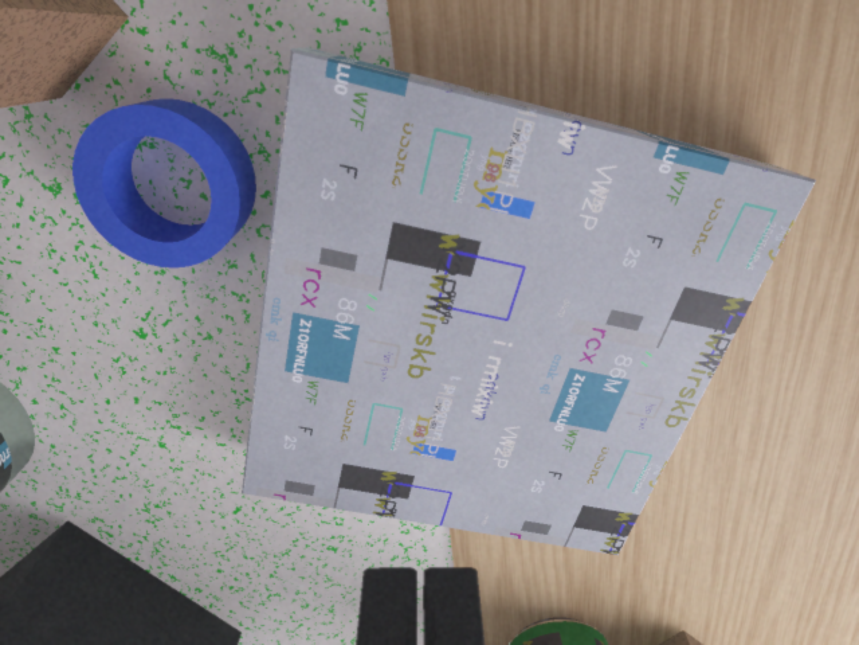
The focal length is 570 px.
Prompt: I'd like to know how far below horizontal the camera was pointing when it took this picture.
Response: 64 deg.

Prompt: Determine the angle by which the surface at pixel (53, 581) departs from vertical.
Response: 0 deg.

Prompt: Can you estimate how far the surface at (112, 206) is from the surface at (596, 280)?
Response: 5.9 inches.

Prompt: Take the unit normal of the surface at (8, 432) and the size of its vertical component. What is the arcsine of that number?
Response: 0 deg.

